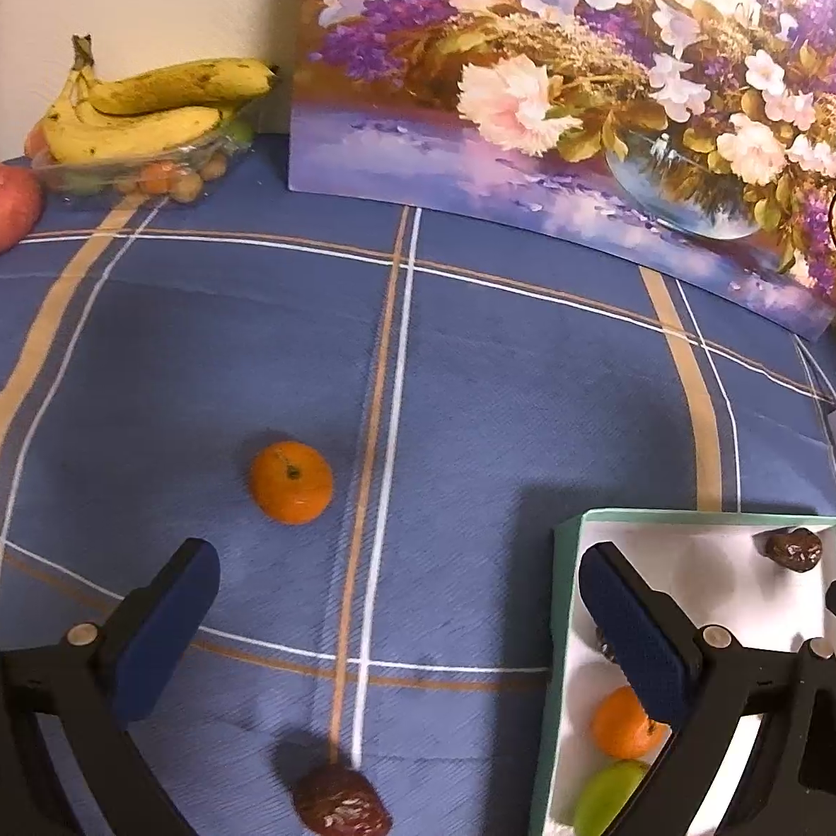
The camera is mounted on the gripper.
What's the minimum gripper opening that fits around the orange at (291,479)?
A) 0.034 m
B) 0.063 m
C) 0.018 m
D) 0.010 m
A)
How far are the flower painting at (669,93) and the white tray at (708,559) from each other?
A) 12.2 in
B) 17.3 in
A)
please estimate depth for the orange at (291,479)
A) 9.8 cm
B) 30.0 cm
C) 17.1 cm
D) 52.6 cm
C)
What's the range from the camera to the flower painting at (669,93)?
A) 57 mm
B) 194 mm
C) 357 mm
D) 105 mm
B)
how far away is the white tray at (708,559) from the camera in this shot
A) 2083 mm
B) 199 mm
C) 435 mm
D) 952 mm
B)
